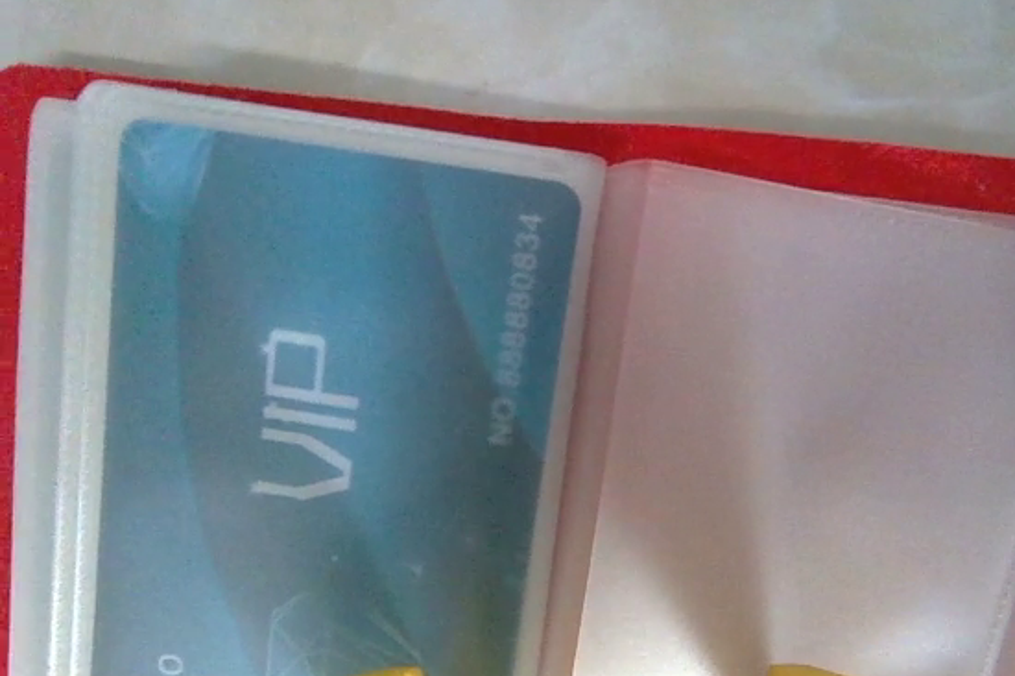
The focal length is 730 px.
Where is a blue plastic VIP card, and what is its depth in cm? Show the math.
Location: (342, 322)
Endpoints: (102, 458), (551, 515)
Size in the image = √((551 - 102)² + (515 - 458)²) = 453 px
Real size ≈ 5.7 cm
Distance = focal length · real size / size in the image = 730 · 5.7 / 453 = 9.2 cm
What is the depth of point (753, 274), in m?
0.089
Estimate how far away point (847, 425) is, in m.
0.090
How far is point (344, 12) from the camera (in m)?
0.096
